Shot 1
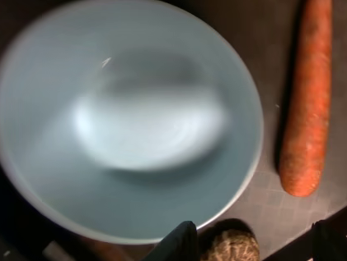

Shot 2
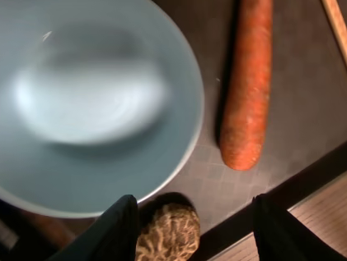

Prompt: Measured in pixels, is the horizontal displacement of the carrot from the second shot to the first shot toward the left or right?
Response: Right.

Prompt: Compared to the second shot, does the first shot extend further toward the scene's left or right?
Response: Left.

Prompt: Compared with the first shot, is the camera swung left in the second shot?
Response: No.

